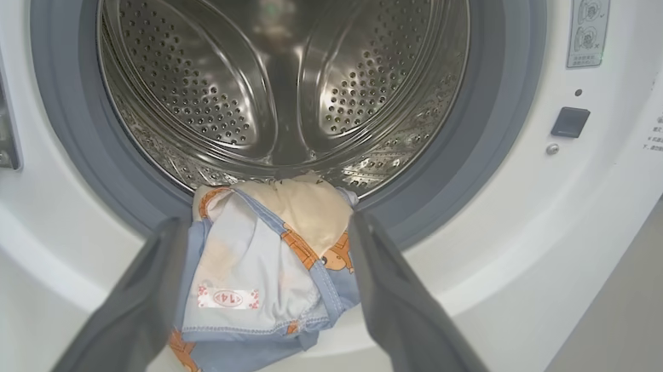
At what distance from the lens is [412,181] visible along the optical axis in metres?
0.376

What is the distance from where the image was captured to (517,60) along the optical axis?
28.8cm

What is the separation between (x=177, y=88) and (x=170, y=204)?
1.138 ft

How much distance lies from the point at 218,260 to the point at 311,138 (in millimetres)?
398

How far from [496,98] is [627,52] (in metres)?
0.088

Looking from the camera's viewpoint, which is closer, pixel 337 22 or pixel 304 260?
pixel 304 260

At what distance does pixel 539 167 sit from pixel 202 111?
48.3cm

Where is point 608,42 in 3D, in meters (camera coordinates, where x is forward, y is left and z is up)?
(0.294, -0.183, 0.096)

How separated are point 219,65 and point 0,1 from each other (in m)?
0.400

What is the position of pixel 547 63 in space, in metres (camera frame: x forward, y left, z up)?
(0.297, -0.145, 0.083)

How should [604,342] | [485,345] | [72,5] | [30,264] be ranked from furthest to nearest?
[604,342]
[485,345]
[30,264]
[72,5]

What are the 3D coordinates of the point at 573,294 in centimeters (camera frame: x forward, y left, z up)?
(39.0, -21.1, -9.5)

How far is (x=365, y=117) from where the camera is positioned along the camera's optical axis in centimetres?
68.3

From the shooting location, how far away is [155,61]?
0.597m

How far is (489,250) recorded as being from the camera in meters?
0.372

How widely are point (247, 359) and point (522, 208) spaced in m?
0.255

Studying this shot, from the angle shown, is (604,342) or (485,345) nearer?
(485,345)

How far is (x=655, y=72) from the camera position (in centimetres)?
29.2

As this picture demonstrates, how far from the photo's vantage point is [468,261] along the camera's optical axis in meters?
0.376

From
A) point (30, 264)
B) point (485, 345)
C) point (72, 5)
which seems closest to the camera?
point (72, 5)

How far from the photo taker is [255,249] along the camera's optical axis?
1.060ft

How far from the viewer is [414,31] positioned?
2.084ft
